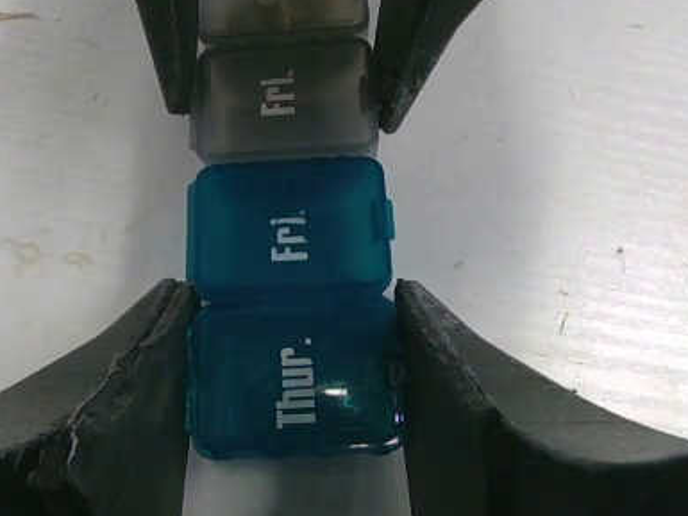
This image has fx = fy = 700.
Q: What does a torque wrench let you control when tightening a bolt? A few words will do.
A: How much twisting force is applied
Q: Find out if the containers near (288,100) is farther than 20 cm from the camera
A: No
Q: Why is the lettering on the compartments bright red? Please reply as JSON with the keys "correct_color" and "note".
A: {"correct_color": "white", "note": "The lettering on the compartments is whitish, not red."}
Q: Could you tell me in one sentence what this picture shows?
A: Dark gripper fingers reach in from the top and bottom of the view around a column of translucent blue and grey pill-organizer-style compartments with days of the week printed on them.
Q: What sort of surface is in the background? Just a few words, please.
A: A whitish, slightly marked surface
